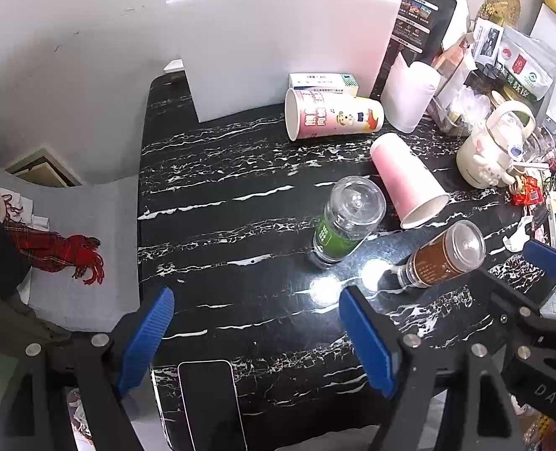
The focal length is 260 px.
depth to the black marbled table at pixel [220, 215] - 37.3 centimetres
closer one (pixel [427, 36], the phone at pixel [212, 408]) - the phone at pixel [212, 408]
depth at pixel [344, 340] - 30.9 centimetres
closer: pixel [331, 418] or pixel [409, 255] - pixel [331, 418]
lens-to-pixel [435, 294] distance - 33.1 centimetres
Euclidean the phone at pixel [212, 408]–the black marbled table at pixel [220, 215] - 27.5 centimetres
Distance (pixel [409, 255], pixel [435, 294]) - 7.7 centimetres
